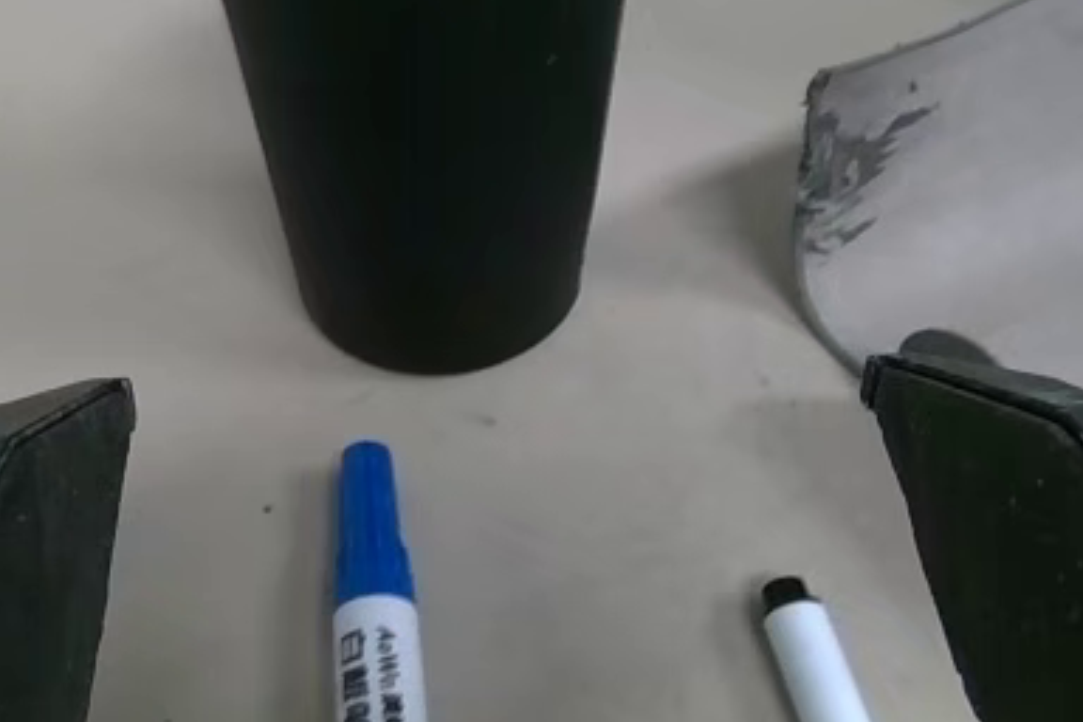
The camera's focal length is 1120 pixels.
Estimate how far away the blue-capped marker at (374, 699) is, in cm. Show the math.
Actual span ≈ 1.2 cm
Edge pixels: (337, 703), (424, 695)
Apparent span = √((424 - 337)² + (703 - 695)²) = 87 px
Depth = focal length · actual span / apparent span = 1120 · 1.2 / 87 = 15.4 cm
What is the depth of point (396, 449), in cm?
18.7
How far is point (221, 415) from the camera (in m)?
0.194
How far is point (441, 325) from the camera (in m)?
0.193
